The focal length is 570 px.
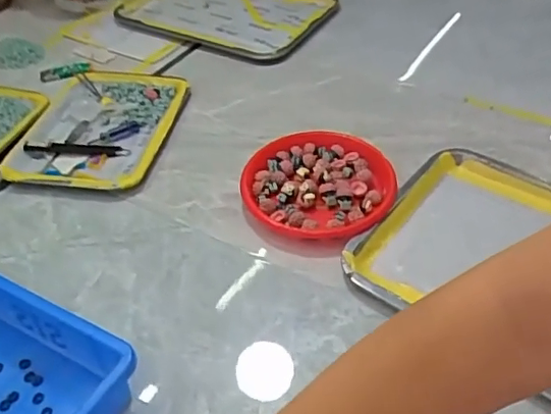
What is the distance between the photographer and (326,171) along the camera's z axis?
689 mm

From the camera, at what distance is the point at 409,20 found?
3.979ft

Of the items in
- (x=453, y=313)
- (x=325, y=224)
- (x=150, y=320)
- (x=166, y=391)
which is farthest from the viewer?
(x=325, y=224)

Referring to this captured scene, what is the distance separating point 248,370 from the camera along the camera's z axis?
1.297 metres

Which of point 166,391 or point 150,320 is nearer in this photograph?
point 166,391

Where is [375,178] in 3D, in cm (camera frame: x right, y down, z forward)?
(12.3, -3.4, 69.2)

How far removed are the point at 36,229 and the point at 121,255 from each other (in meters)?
0.117

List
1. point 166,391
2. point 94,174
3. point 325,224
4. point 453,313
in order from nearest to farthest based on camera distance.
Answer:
point 453,313 < point 166,391 < point 325,224 < point 94,174

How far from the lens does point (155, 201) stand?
682 millimetres

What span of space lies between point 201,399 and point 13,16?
0.797 meters

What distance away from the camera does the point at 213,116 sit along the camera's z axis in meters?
0.799

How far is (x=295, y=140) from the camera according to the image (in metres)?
0.730

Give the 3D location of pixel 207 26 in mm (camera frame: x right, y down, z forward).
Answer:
(-118, -314, 990)

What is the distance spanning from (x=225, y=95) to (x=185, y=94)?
2.26 inches

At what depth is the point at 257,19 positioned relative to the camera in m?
0.983

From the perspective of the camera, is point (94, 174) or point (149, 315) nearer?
point (149, 315)

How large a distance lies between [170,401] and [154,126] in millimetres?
406

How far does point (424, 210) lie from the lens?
2.125 ft

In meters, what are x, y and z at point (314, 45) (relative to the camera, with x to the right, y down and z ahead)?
(0.065, -0.270, 0.945)

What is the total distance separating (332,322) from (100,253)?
0.268m

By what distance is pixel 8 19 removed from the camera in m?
0.994

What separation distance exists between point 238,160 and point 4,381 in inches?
14.40

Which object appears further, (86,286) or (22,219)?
(22,219)
